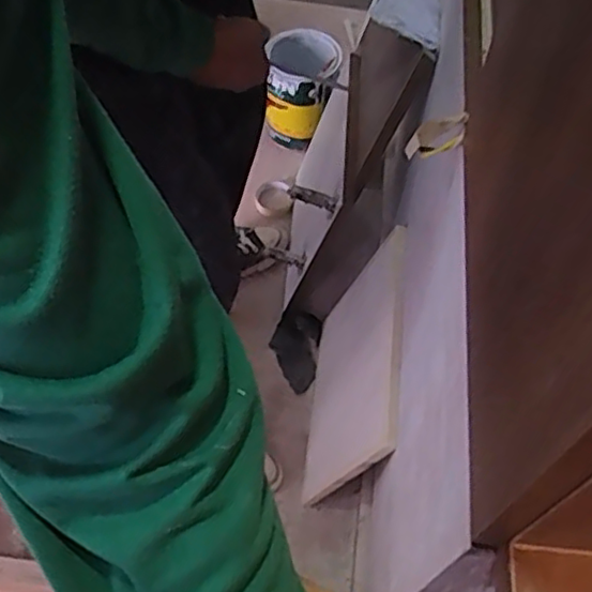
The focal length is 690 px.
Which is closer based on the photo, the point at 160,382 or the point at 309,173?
the point at 160,382

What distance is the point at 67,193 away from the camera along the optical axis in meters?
0.214

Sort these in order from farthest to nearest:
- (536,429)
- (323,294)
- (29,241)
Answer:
(323,294) → (536,429) → (29,241)

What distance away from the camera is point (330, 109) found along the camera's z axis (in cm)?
147.5

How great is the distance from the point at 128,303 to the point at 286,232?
1.244 metres

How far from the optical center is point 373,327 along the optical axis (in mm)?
1076

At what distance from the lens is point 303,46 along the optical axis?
58.56 inches

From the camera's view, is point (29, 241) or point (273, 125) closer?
point (29, 241)

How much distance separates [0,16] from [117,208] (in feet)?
0.255

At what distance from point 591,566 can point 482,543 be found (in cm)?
6.4

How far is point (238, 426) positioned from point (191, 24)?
1.708 feet

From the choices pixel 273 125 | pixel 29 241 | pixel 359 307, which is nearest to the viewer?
pixel 29 241

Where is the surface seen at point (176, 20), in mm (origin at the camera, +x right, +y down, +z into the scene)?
(-120, -274, 691)

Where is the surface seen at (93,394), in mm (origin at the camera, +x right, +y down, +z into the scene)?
(-68, 33, 231)

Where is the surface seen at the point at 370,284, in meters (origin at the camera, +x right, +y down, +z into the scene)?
(0.122, -0.019, 1.117)

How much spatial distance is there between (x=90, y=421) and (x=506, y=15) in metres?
0.862

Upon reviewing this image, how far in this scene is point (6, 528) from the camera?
115.6cm

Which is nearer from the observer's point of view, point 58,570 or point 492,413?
point 58,570

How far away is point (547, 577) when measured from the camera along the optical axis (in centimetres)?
40.7

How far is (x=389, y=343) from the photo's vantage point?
984mm

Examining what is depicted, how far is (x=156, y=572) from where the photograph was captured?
0.874 ft

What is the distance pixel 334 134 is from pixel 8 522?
98.3 centimetres

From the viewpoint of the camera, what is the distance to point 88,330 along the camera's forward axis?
0.775 ft
